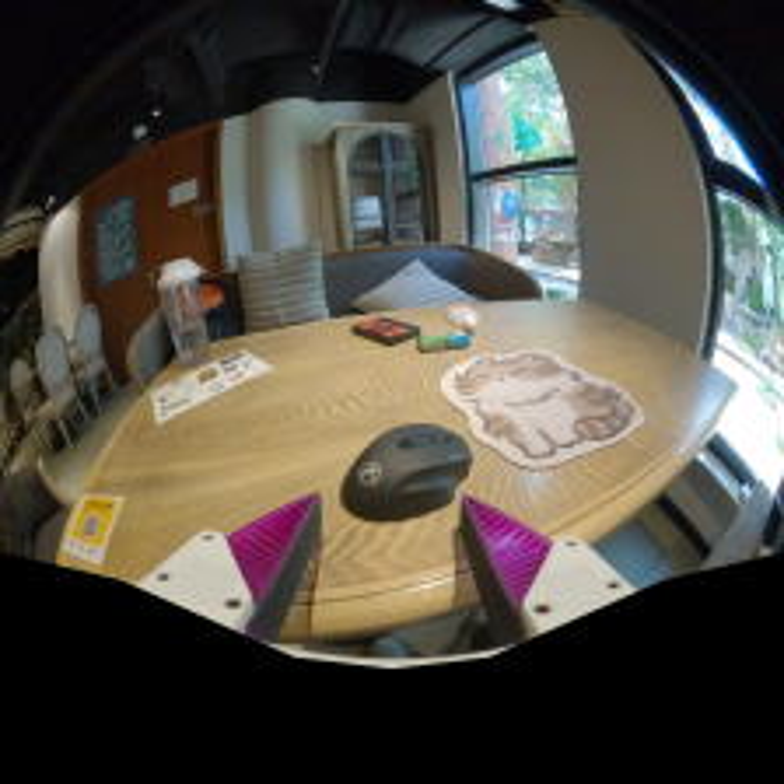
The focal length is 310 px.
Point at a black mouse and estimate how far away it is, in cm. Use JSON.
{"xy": [411, 470], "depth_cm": 22.2}
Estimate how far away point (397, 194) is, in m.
2.23
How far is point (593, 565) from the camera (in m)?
0.07
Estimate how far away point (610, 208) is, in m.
0.85
